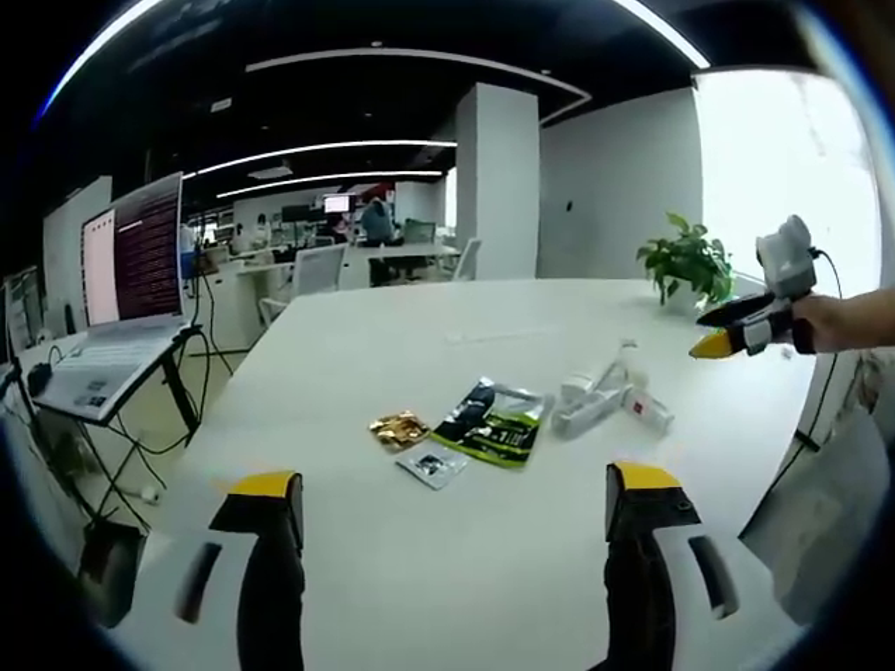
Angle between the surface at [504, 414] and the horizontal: 1 deg
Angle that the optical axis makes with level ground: 22 deg
